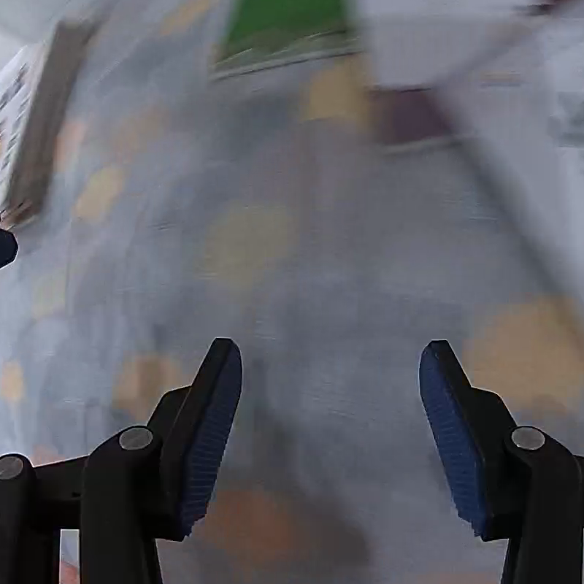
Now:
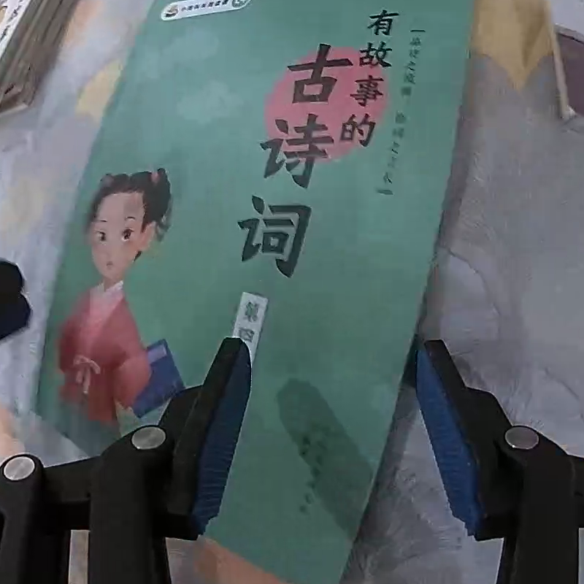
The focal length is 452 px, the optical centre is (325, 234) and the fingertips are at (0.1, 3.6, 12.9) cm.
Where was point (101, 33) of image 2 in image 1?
[85, 150]
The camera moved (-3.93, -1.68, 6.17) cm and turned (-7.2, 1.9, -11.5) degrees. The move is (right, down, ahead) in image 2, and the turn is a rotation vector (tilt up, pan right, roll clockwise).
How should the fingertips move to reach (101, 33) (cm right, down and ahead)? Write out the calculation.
Match in image 1: (85, 150)
Lens distortion: too large to triangulate
Estimated depth ≈ 23.4 cm
Right of the camera ≈ -13.9 cm
Down from the camera ≈ -12.4 cm
Offset = (right, down, depth) − fingertips = (-13.9, -12.4, 23.4) − (0.1, 3.6, 12.9) = (-14.0, -16.0, 10.5) cm
Would the fingertips close on that exact spot? no
